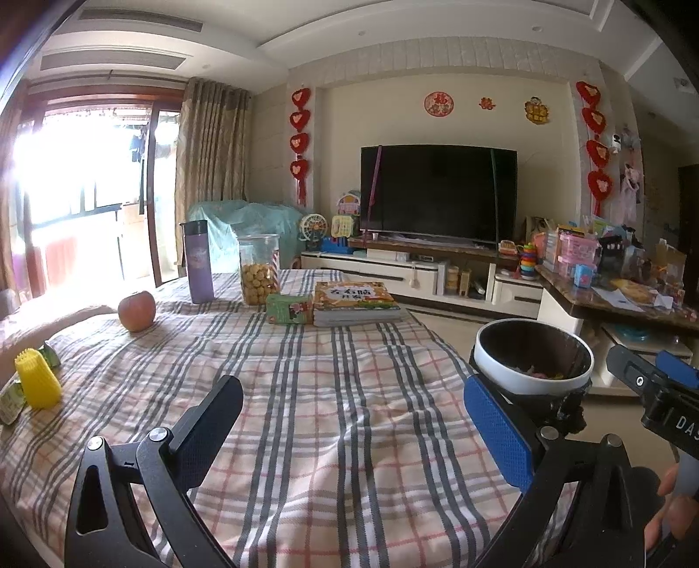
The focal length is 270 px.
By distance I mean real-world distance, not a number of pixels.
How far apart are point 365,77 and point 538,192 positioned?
1.71 metres

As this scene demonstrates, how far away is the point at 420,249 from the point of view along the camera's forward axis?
1789 mm

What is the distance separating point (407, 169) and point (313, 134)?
986 millimetres

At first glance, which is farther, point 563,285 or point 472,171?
point 472,171

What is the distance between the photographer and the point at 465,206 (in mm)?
1675

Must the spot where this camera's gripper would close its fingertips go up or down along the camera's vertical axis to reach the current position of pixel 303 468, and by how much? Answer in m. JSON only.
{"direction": "down", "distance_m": 0.110}

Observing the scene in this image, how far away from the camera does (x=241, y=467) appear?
7.63 inches

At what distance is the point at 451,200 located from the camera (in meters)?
1.71

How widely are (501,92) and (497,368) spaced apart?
2264 millimetres

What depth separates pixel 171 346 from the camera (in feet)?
1.20

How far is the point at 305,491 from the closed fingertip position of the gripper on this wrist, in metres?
0.13

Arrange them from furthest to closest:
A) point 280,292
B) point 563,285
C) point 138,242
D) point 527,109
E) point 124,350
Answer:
1. point 138,242
2. point 527,109
3. point 563,285
4. point 280,292
5. point 124,350

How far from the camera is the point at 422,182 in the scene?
1.77 m

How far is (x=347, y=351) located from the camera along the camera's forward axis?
0.38 metres

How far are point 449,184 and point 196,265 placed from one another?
1694 millimetres

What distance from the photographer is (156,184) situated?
1858 millimetres

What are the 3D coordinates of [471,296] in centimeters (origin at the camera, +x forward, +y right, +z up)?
(175.7, 81.9, 3.1)

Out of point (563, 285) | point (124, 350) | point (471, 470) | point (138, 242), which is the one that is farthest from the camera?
point (138, 242)

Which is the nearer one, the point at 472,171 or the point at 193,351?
the point at 193,351

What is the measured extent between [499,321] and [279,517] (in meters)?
0.43

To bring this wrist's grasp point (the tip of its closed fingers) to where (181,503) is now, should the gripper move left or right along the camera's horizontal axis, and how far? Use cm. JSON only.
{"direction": "left", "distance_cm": 3.6}

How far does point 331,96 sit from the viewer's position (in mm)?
2020

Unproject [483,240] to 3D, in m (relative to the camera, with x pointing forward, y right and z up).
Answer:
(1.685, 0.899, 0.410)

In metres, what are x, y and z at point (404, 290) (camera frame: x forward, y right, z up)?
(1.886, 0.358, 0.071)

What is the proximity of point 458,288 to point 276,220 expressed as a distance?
5.026 feet

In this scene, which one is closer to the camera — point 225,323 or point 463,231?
point 225,323

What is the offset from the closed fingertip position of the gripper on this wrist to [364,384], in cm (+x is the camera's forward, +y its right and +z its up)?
(18.6, 1.4, -6.6)
